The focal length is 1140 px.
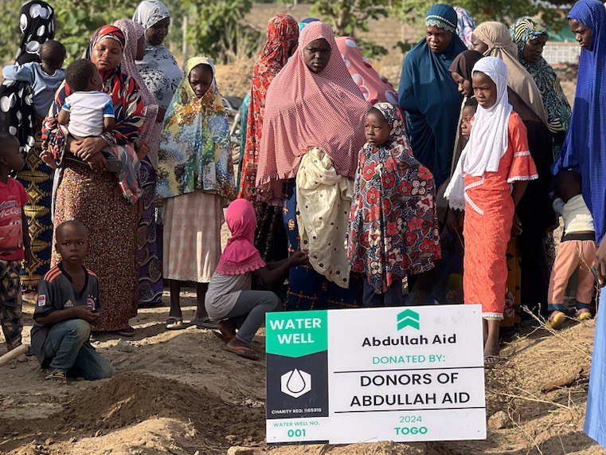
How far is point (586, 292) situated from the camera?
7114 millimetres

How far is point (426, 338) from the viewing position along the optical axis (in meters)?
4.80

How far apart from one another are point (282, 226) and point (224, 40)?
12.8m

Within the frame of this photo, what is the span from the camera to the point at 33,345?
6.31m

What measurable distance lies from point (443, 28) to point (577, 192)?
149cm

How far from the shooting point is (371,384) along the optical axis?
15.8 ft

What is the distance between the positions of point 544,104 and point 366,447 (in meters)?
3.15

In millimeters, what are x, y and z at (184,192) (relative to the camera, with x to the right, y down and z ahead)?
(-766, -227, 7361)

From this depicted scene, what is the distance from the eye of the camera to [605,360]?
13.8 ft

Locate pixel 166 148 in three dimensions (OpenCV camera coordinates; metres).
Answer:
(-0.88, -0.51, 7.36)

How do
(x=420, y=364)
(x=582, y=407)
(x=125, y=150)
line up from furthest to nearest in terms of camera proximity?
(x=125, y=150) > (x=582, y=407) > (x=420, y=364)

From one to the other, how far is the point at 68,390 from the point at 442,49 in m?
3.21

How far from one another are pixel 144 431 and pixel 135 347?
5.19 feet

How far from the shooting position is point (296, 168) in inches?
277

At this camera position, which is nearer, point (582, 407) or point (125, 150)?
point (582, 407)

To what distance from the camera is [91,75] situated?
667 cm

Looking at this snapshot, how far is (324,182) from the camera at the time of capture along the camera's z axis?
6.92 metres

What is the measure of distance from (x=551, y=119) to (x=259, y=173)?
6.36ft

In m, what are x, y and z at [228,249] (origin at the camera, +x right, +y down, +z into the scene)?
(-0.44, 0.13, 6.74)

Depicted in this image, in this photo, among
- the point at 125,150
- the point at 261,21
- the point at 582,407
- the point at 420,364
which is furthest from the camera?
the point at 261,21

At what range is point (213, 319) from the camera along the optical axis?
22.6 ft

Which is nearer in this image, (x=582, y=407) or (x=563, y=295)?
(x=582, y=407)
